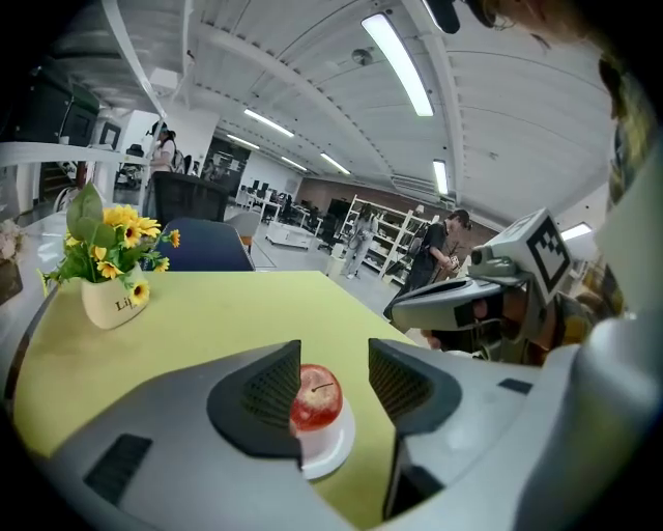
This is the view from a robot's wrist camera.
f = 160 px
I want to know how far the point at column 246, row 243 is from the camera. ~157cm
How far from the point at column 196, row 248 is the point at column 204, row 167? ~633cm
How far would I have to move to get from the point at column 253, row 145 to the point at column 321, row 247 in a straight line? ~431cm
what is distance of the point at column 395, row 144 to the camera ~262cm
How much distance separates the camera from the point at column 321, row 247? ~453cm
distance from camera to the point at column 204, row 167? ~405cm
